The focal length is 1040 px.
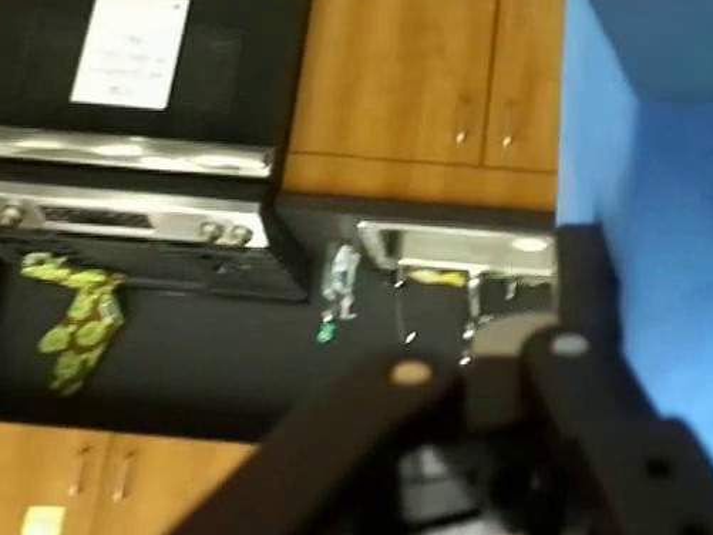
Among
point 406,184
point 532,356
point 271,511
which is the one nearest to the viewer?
point 271,511

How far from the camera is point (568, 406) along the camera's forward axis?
0.364 ft

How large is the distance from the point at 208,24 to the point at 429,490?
2332 mm

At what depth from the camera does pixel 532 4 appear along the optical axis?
231.1 cm

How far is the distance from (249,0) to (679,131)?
233.1cm

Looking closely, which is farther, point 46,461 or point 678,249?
point 46,461

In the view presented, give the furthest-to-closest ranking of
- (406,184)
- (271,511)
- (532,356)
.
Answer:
(406,184) → (532,356) → (271,511)

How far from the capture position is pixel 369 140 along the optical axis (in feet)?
7.444

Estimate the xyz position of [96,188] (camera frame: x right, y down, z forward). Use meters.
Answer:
(-0.518, -0.165, 2.236)

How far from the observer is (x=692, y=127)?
0.121 metres

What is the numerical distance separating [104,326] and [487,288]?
3.176ft

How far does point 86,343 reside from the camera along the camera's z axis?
2743 millimetres

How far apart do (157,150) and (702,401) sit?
2182 millimetres

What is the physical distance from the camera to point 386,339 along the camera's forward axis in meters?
2.604

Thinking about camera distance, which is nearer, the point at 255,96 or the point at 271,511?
the point at 271,511

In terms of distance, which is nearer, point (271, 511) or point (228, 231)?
point (271, 511)

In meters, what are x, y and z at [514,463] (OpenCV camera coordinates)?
(0.018, 0.022, 0.118)

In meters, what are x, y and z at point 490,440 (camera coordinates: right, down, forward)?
(0.015, 0.019, 0.117)

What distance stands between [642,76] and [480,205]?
2.075 m

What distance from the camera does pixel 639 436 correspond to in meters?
0.099

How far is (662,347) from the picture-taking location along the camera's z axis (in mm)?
135

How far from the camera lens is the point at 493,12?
7.609 feet

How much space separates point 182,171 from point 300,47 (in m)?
0.377
